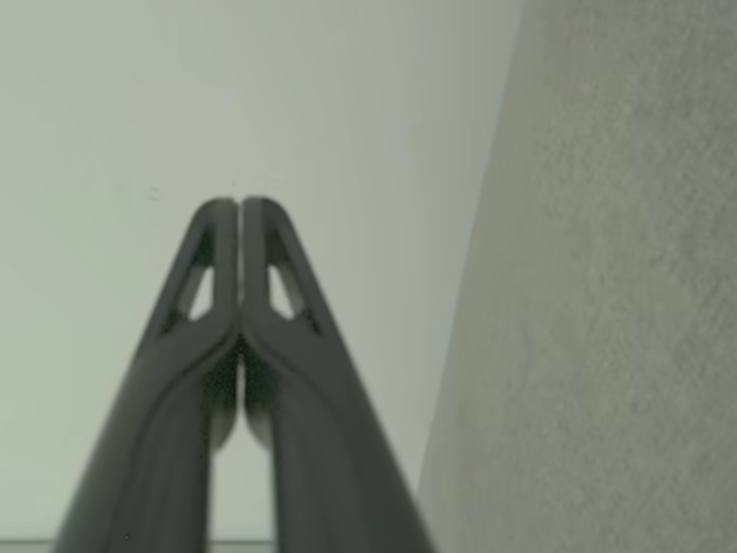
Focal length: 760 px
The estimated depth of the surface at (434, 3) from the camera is 606 millimetres.
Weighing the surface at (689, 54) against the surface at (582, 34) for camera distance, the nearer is the surface at (689, 54).
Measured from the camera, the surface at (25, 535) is 997 millimetres away.
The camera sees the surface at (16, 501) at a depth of 956 millimetres.
